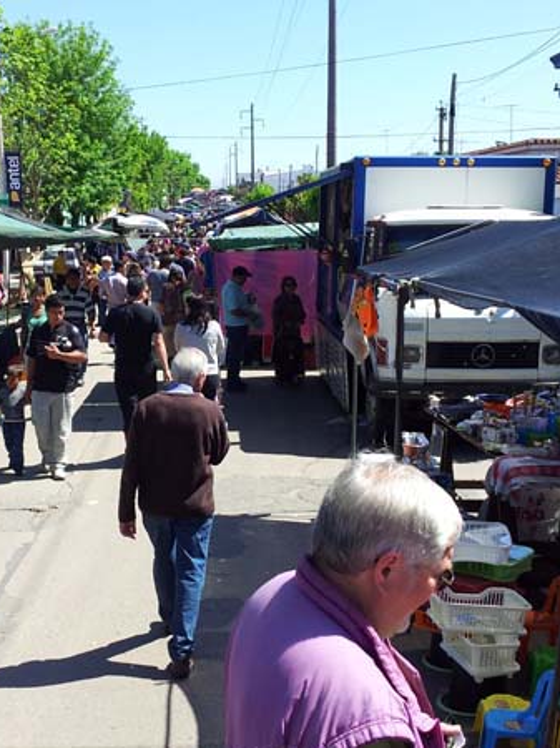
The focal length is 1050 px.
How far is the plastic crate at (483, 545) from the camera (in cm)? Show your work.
Opposite edges: (455, 544), (513, 544)
Physical span ≈ 31.2 cm
Apparent span = 513 − 455 = 58 px
Depth = focal length × physical span ÷ apparent span = 1050 × 31.2 ÷ 58 = 564.8 cm
